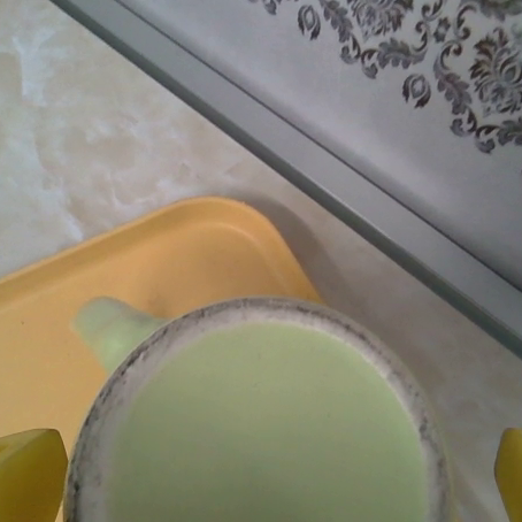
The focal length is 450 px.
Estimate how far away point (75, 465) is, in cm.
6.7
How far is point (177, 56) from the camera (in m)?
0.260
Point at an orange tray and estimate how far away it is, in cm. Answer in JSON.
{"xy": [1, 367], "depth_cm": 17.2}
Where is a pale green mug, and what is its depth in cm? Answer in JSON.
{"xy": [258, 424], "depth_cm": 7.0}
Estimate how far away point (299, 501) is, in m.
0.066
